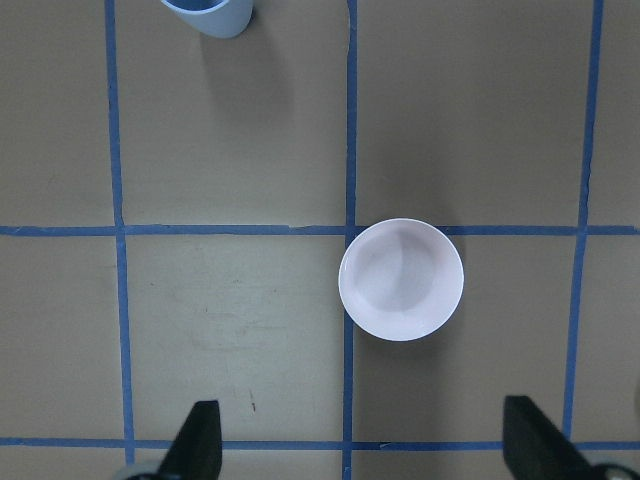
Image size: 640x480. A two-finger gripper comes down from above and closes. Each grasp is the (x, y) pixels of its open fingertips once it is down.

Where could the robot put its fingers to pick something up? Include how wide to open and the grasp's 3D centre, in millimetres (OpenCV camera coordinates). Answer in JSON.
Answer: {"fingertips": [[409, 280], [466, 313]], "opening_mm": 69, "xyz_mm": [119, 61, 483]}

